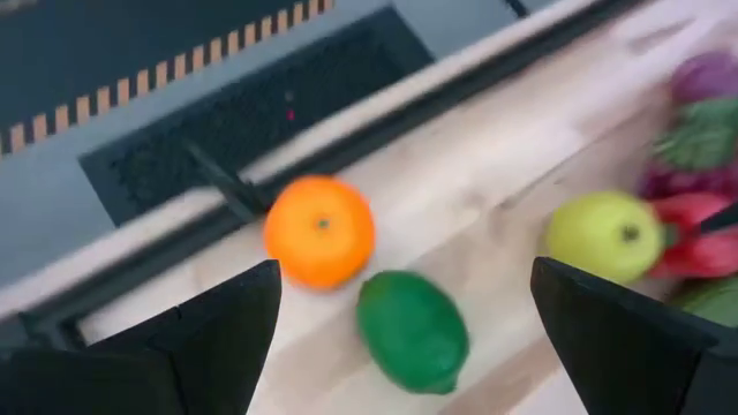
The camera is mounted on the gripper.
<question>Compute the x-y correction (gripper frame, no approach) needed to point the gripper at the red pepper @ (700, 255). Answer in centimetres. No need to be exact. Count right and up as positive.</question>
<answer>[+23, -7]</answer>
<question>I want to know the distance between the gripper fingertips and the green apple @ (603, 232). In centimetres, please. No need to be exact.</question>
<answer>21</answer>
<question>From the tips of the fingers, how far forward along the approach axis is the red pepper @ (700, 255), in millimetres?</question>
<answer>149</answer>
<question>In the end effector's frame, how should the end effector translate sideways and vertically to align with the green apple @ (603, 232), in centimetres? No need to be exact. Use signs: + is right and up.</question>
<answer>[+15, -5]</answer>
